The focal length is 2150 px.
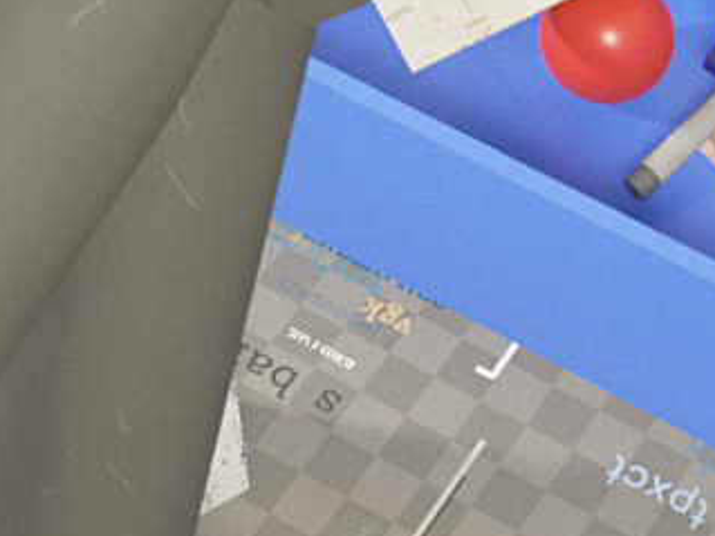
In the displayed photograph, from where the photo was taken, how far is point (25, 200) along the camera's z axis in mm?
497

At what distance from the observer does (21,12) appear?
1.576ft

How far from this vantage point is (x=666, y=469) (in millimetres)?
945

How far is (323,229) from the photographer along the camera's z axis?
1.008 m

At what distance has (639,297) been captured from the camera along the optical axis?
89.5cm
